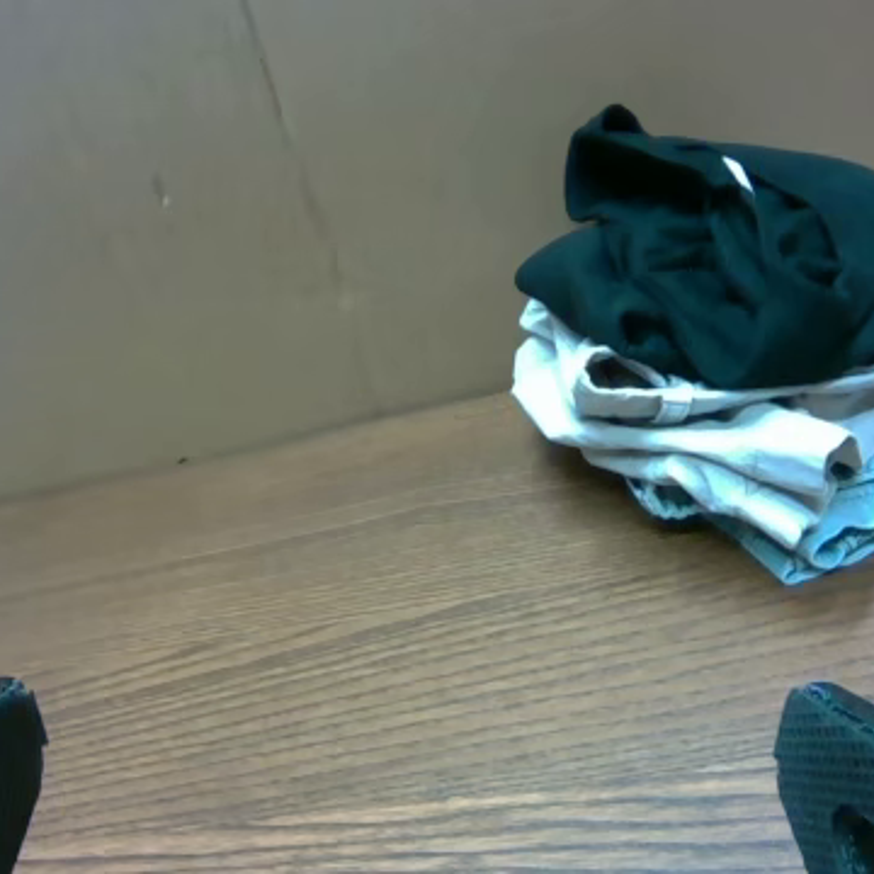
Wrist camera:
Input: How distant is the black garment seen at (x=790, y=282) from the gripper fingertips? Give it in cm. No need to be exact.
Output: 31 centimeters
